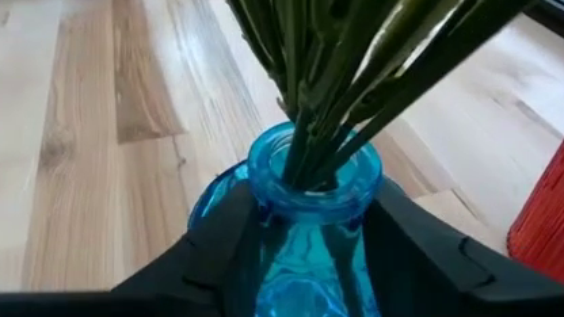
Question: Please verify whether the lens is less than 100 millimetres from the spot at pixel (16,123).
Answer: nope

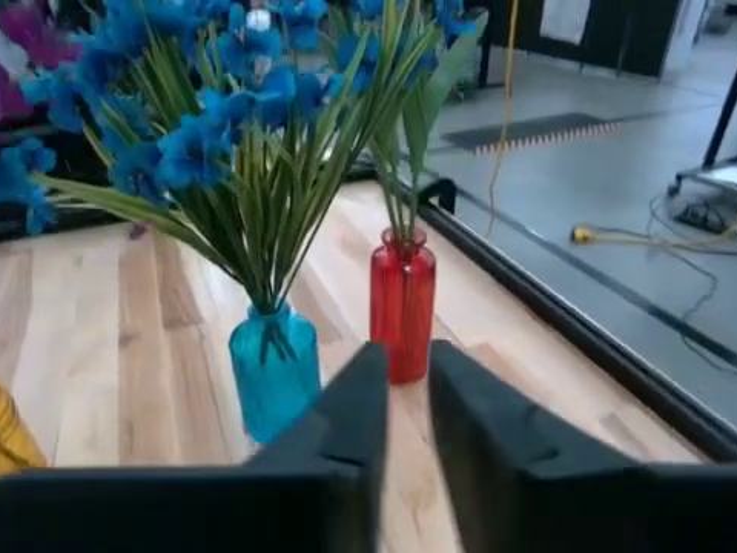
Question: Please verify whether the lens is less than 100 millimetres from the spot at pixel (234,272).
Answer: nope

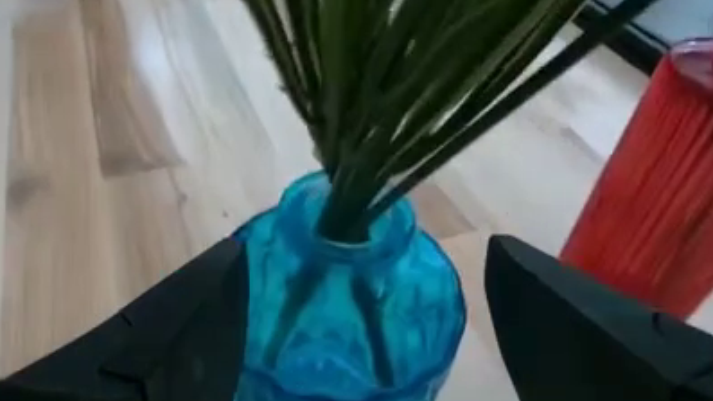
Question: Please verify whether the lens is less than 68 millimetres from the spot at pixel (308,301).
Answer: nope

